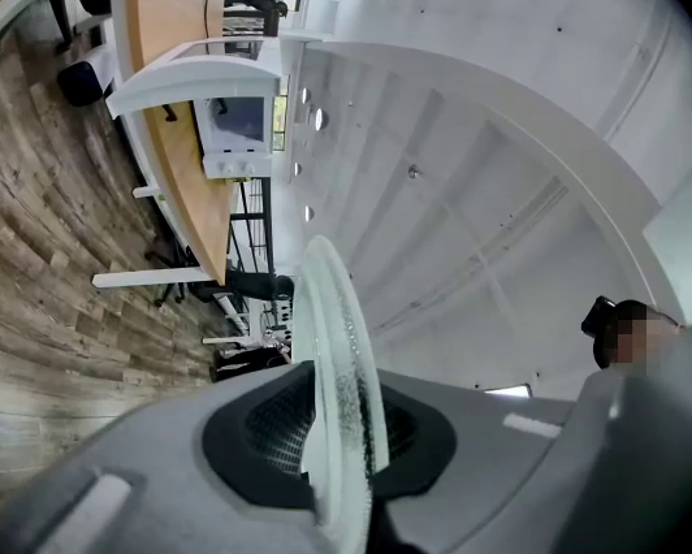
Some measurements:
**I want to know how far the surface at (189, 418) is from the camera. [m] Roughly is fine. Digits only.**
0.05

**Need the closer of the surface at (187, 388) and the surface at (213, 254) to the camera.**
surface at (213, 254)

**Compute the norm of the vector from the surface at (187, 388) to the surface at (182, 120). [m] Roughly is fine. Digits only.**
2.30

